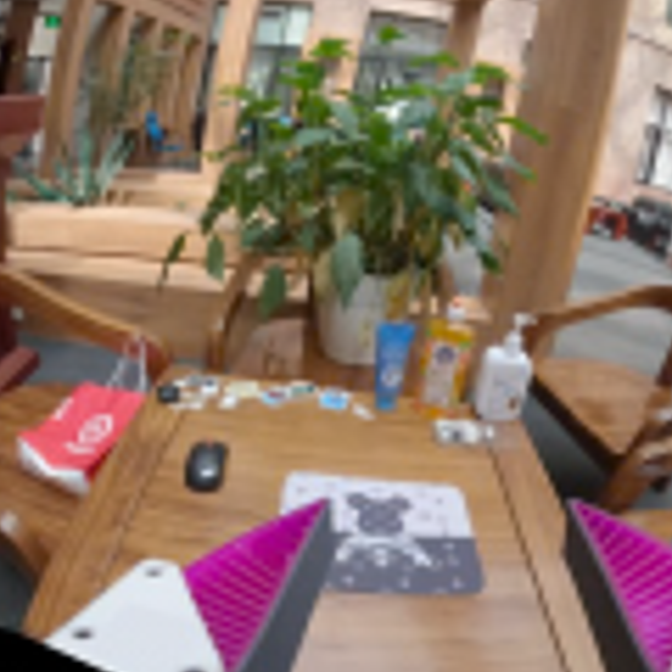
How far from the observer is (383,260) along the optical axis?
1.230 m

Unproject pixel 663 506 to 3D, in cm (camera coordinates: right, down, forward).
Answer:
(112.2, 62.6, 137.3)

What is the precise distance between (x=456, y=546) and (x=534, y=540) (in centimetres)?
11.3

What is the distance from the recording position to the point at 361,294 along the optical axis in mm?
1236

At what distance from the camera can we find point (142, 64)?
5385mm

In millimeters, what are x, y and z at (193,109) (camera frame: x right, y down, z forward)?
(-2347, -3367, 6702)

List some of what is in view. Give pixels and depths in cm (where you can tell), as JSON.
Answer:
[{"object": "wooden table", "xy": [439, 658], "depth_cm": 42.5}, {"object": "potted plant", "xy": [366, 165]}, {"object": "clear bottle", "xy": [506, 378]}, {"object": "grey mouse mat", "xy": [400, 546], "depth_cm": 57.8}, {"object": "blue can", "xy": [394, 361], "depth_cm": 84.0}, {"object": "red packet", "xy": [81, 428], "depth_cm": 91.4}]

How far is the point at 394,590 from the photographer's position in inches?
20.04

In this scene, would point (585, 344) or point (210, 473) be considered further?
point (585, 344)

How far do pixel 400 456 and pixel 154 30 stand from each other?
7489 millimetres

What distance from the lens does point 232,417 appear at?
808 mm

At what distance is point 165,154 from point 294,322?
591.0cm

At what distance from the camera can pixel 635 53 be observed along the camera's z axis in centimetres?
546.7

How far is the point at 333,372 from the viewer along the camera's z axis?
131.7cm

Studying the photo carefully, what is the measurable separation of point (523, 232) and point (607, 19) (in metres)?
0.957

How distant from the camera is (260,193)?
1360 mm

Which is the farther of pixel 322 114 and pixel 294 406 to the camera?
pixel 322 114

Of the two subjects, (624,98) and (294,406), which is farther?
(624,98)
